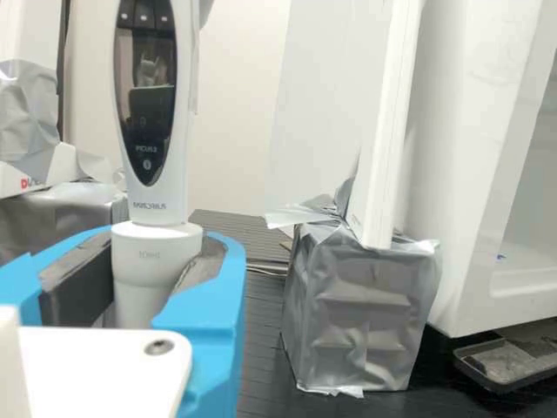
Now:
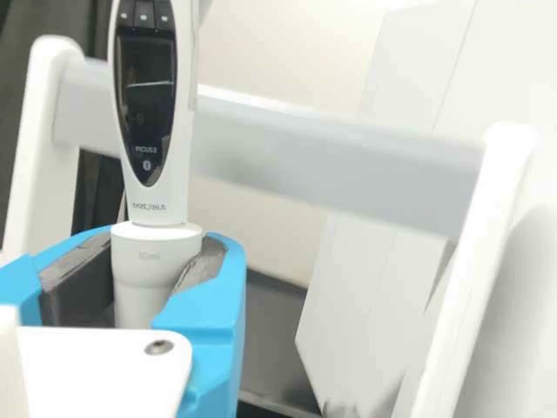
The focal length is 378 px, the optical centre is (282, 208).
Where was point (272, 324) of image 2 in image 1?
[231, 228]
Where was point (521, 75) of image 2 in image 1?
out of view
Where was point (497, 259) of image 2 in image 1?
out of view
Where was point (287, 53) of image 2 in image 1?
[209, 17]
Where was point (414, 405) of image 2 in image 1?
[387, 45]
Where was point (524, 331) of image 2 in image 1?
[452, 16]
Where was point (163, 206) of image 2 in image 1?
moved
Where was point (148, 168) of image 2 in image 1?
moved
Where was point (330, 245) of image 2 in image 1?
[282, 110]
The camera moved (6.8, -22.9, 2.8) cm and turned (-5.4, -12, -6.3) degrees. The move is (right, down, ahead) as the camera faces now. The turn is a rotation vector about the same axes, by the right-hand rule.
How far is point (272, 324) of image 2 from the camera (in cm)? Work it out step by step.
Match in image 1: (231, 228)
Lens distortion: small
Corrected for the turn = (231, 228) rotated by (5.4, 12, 6.3) degrees = (311, 191)
Disparity in y = 191 - 324 = -133 px
Pixels from centre = 191 - 208 = -17 px
Depth = (focal length × move down - pixels from centre × move ahead) / disparity = (378 × (-22.9) - (-17) × 2.8) / (-133) = (-8656.2 - (-47.6)) / (-133) = -8608.6 / (-133) = 64.7 cm
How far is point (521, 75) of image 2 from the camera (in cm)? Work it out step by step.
Match in image 1: out of view, so can't triangulate
Depth ≈ 23.9 cm
